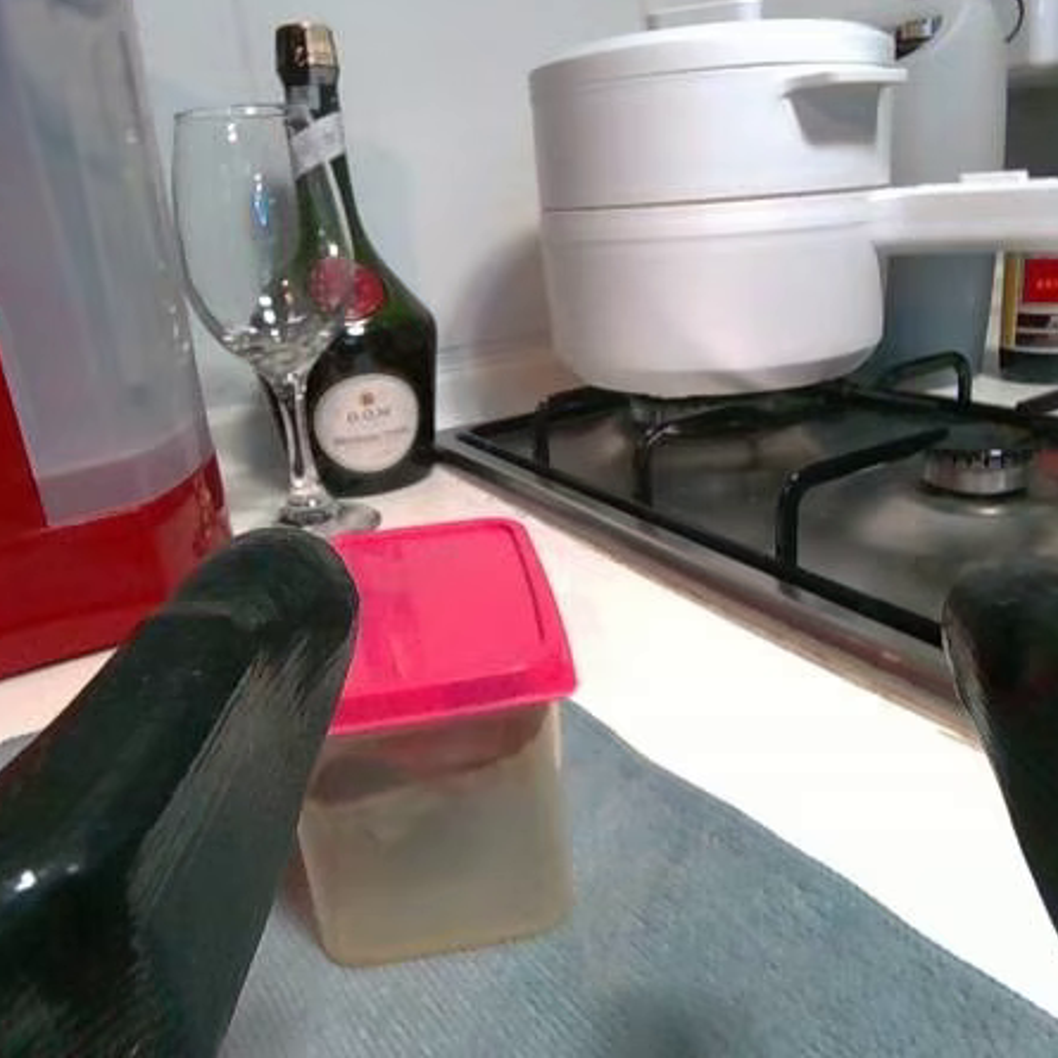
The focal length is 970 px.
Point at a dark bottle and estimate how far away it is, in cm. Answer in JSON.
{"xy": [369, 410], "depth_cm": 51.8}
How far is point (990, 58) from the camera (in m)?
0.616
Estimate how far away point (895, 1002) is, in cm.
18.4
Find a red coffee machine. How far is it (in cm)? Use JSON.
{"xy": [15, 476], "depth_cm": 34.4}
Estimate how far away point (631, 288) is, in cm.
48.6
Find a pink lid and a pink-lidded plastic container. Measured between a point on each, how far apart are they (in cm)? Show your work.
Pink lid: pixel (460, 635), depth ≈ 20.2 cm
Pink-lidded plastic container: pixel (433, 845), depth ≈ 19.4 cm
Difference in the image plane ≈ 4.1 cm
Depth difference = 20.2 - 19.4 = 0.8 cm
Distance = √(difference in the image plane² + depth difference²) = √(4.1² + 0.8²) = 4.2 cm
